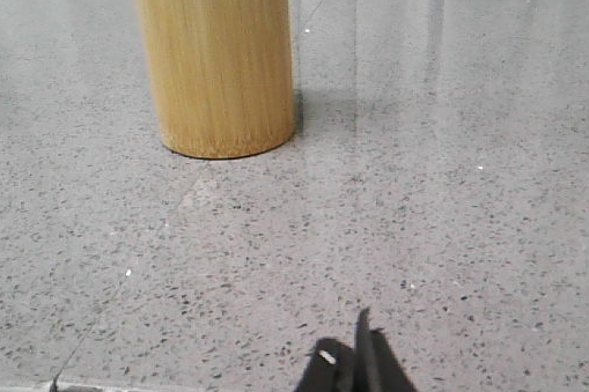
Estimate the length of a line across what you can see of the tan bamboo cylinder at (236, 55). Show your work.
Physical span: about 7.5 cm
Edges: (147, 60), (290, 53)
Span in pixels = sqrt((290 - 147)^2 + (60 - 53)^2) = 143 px
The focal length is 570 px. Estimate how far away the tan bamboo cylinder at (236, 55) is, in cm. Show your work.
Distance = focal length * physical span / span in pixels = 570 * 7.5 / 143 = 29.9 cm
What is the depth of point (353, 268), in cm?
23.3
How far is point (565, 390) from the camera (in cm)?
17.9
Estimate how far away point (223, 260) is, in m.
0.24
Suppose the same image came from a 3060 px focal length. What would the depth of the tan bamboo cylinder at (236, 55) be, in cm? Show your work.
Distance = focal length * physical span / span in pixels = 3060 * 7.5 / 143 = 160.5 cm
